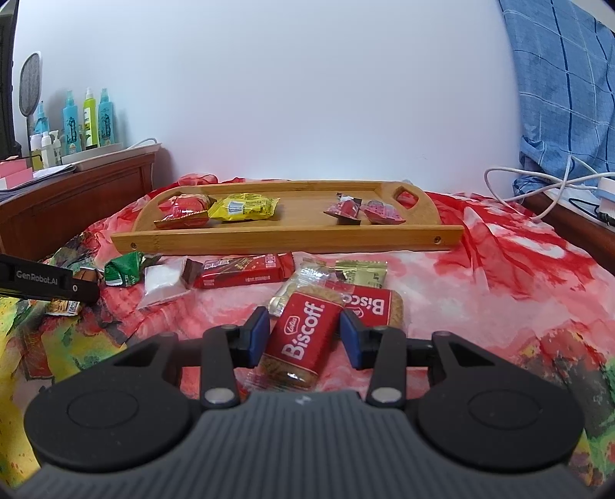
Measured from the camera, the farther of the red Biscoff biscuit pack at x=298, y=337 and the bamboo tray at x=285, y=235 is the bamboo tray.
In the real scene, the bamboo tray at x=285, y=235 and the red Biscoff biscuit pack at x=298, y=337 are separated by 5.7 inches, point to point.
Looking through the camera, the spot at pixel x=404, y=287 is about 8.5 inches away.
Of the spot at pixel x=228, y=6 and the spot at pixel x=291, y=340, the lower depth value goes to the spot at pixel x=291, y=340.
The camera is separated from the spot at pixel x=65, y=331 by 6.4 inches.
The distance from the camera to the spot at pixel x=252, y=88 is 24.5 inches.
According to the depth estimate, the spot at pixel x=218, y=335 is 3.4 inches from the camera.
